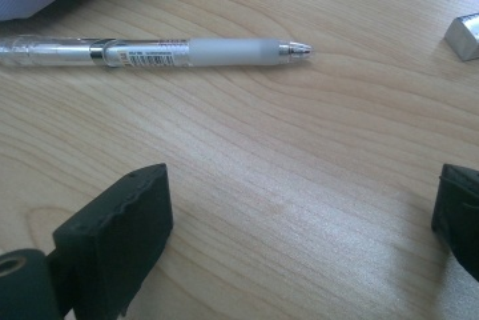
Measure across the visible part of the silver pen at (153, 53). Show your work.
True size ≈ 1.1 cm
Endpoints: (153, 40), (153, 66)
Size in pixels = 66 − 40 = 26 px
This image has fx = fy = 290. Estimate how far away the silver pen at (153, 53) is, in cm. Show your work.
Distance from the camera = focal length × true size / size in pixels = 290 × 1.1 / 26 = 12.3 cm
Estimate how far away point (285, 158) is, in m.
0.110
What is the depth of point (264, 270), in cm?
9.2
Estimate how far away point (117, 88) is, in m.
0.126
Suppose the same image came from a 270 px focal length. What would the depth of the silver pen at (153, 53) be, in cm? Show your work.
Distance from the camera = focal length × true size / size in pixels = 270 × 1.1 / 26 = 11.4 cm
